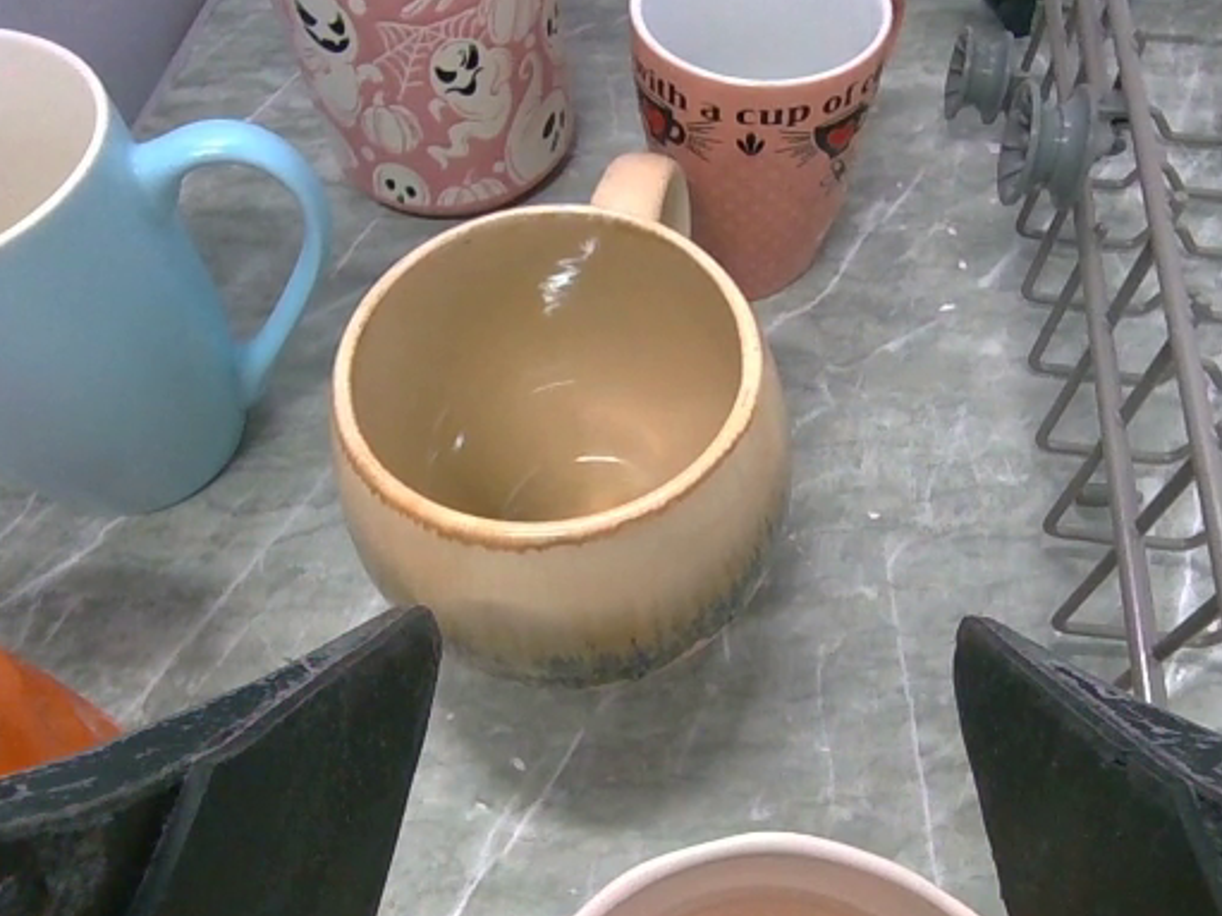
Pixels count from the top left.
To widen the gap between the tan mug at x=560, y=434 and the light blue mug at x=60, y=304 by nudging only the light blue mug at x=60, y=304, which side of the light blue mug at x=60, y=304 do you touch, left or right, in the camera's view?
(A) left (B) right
(B)
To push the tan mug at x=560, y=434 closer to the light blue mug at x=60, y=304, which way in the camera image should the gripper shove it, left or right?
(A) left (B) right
(A)
